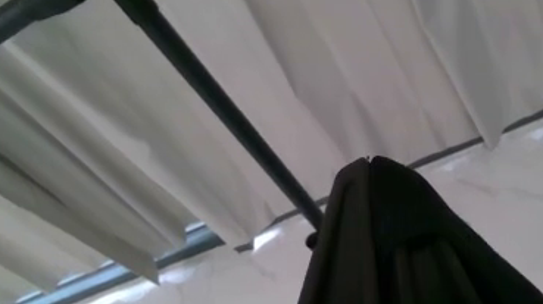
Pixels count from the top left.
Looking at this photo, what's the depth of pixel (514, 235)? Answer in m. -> Approx. 1.209 meters
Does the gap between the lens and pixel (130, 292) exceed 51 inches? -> Yes
